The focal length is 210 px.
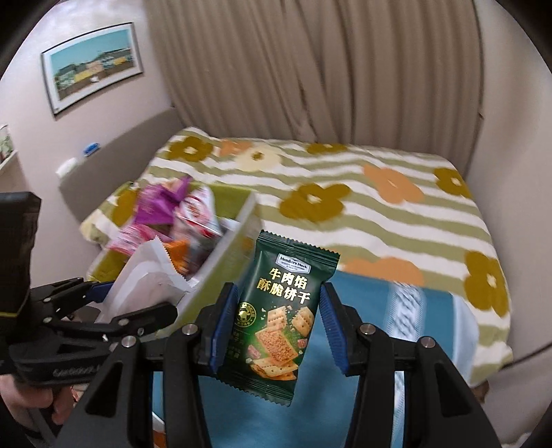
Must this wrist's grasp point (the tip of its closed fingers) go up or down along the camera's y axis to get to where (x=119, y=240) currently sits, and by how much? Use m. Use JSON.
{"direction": "up", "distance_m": 0.027}

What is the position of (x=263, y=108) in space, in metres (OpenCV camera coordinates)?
(-0.102, -0.961, 1.398)

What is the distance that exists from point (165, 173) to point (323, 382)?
1.28 meters

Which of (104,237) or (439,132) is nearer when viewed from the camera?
(104,237)

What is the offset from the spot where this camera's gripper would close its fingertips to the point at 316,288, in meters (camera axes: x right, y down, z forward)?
(0.022, -0.006, -0.011)

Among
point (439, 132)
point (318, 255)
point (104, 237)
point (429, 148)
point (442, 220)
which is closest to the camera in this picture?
point (318, 255)

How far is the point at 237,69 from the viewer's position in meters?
1.16

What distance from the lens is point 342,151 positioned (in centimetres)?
115.6

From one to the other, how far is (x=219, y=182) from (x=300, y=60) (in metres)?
0.93

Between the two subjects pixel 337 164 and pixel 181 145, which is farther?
pixel 181 145

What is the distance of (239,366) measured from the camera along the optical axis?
96 millimetres

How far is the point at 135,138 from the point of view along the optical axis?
1175 mm

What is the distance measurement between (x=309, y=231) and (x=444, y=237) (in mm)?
550

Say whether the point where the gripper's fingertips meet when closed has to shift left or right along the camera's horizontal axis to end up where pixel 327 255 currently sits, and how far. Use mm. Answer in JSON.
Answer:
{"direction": "right", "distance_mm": 30}

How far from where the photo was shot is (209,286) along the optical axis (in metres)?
0.30

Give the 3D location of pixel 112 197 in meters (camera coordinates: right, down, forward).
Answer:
(-0.925, -0.212, 0.920)

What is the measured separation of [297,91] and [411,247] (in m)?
1.19

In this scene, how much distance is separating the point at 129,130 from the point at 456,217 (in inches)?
80.91

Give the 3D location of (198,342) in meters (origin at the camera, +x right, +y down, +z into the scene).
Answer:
(-0.031, 0.042, 0.073)

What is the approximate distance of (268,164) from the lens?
1.15m

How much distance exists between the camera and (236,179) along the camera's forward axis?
3.619ft

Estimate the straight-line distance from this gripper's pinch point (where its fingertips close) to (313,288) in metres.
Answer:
0.02

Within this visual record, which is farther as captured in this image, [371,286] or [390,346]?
[371,286]

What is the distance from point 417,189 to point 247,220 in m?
0.89

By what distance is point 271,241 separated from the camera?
127mm

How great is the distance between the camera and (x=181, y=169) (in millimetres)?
1137

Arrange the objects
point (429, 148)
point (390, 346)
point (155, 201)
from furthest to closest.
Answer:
point (429, 148) > point (155, 201) > point (390, 346)
